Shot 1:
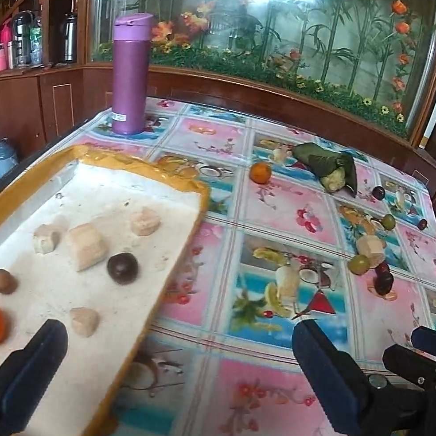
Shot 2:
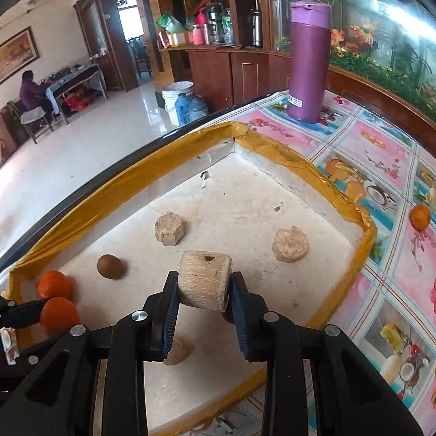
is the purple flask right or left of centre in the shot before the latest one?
left

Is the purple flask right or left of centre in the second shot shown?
right

